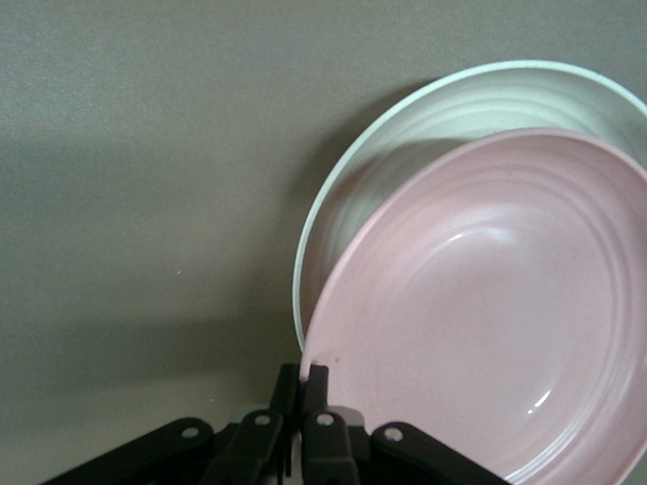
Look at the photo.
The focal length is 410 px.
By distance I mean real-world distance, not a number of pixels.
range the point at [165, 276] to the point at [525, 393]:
18.3cm.
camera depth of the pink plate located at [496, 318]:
19.0cm.
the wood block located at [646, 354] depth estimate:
No wood block visible.
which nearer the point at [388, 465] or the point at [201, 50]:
The point at [388, 465].
